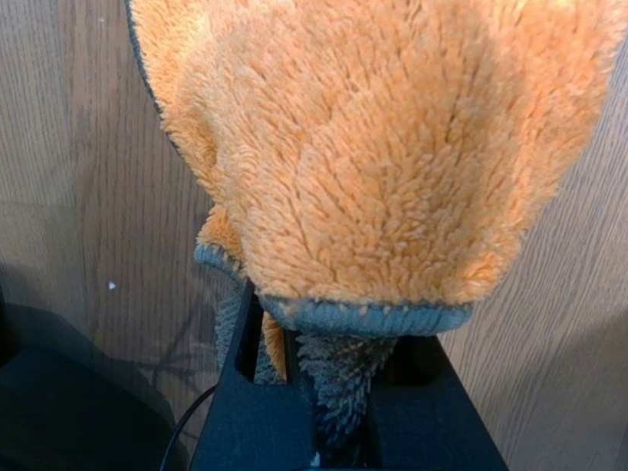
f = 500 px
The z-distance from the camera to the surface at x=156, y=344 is 50.6 centimeters.
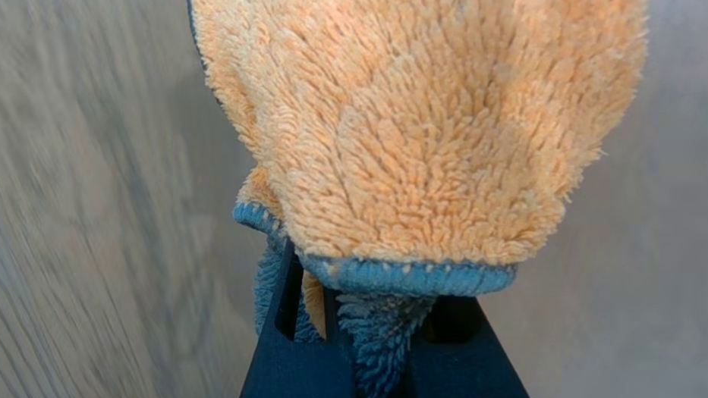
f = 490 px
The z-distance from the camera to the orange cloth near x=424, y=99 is 6.6 centimeters.
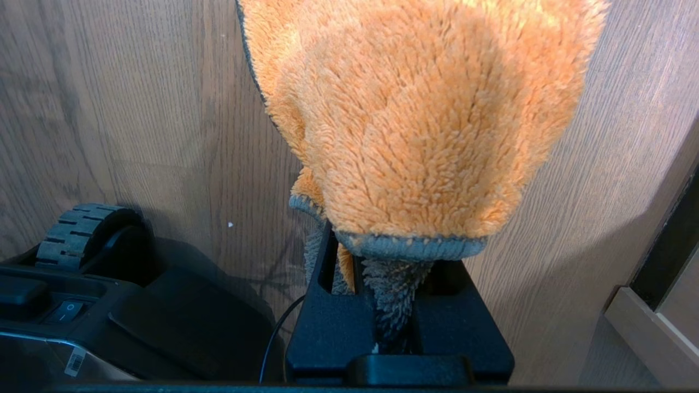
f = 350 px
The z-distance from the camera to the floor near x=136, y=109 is 43.1 centimeters.
